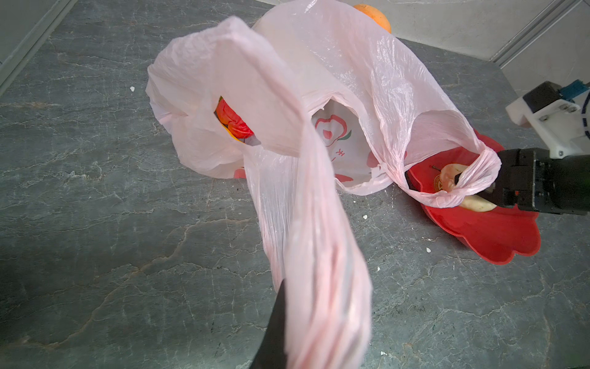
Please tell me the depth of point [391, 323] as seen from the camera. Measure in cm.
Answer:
27.4
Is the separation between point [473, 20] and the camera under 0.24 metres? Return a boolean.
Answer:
False
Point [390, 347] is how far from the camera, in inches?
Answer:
10.3
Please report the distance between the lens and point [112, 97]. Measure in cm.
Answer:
32.2
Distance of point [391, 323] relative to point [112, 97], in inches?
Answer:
20.2
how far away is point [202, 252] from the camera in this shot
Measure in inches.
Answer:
10.3
